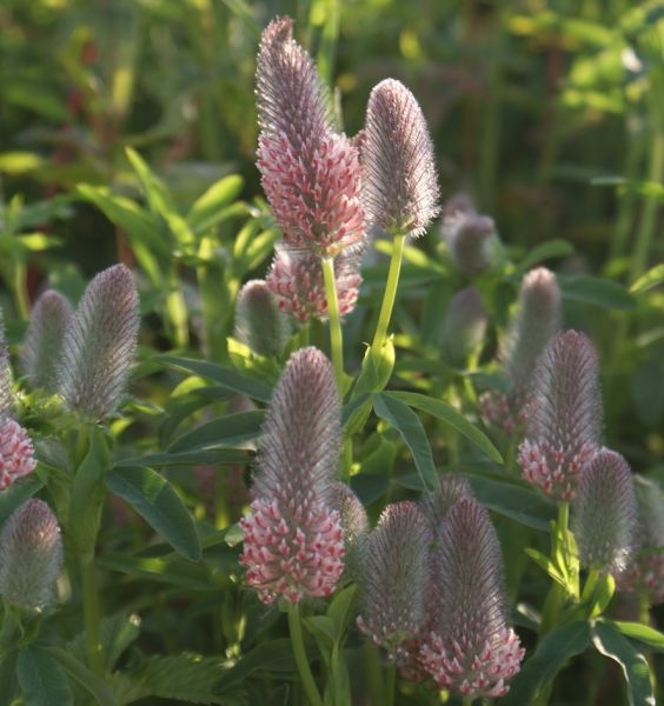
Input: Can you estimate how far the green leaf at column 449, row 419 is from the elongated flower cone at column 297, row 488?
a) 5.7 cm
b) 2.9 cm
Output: a) 5.7 cm
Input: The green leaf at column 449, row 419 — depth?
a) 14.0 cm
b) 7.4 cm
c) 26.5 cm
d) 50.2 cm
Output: d) 50.2 cm
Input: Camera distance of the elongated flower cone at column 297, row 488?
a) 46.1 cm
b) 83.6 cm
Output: a) 46.1 cm
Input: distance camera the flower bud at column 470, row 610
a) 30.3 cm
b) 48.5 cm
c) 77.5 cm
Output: b) 48.5 cm
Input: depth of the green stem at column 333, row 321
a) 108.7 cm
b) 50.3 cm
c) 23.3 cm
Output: b) 50.3 cm
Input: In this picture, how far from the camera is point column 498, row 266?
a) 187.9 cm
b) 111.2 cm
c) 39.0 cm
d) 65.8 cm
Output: d) 65.8 cm
